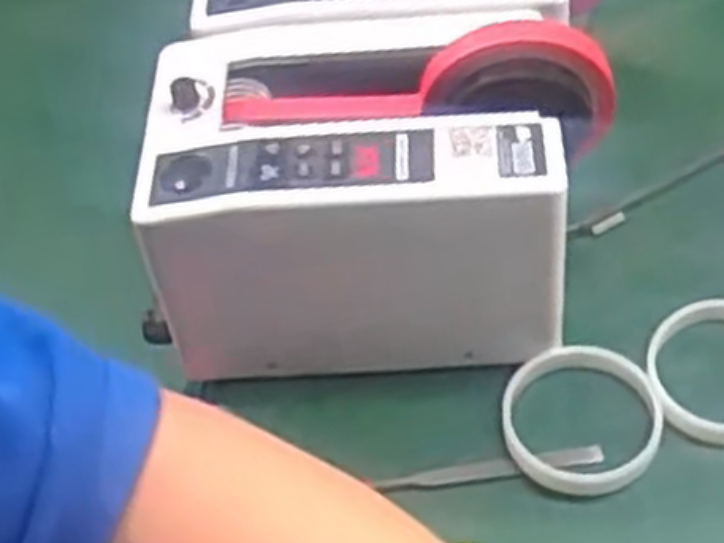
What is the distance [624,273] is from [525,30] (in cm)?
17.7

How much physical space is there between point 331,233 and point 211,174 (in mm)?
86

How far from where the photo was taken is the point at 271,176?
550mm

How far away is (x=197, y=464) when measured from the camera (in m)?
0.31

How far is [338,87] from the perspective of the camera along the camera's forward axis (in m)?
0.60

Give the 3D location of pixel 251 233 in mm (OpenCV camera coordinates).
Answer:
(-59, -21, 623)

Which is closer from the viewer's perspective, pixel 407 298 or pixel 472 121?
pixel 472 121

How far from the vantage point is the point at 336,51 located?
0.61 metres

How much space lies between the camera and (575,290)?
0.67 meters

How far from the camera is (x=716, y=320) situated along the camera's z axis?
0.63 m

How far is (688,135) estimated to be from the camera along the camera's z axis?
718 mm

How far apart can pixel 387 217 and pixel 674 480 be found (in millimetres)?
201

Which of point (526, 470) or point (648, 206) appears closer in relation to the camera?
point (526, 470)

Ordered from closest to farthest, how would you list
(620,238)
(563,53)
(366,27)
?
(563,53), (366,27), (620,238)

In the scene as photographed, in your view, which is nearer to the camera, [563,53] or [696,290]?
[563,53]

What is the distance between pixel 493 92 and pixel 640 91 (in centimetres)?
20.1

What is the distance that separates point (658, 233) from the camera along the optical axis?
68.4cm

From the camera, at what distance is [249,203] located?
1.785 feet

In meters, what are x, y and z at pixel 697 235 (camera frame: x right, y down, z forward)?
(0.200, -0.022, 0.677)

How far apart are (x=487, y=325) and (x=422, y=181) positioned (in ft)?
0.39

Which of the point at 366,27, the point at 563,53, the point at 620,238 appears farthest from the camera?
the point at 620,238

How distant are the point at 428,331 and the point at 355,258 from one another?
0.06 metres

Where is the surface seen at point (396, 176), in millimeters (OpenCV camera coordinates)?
(17, -45, 547)
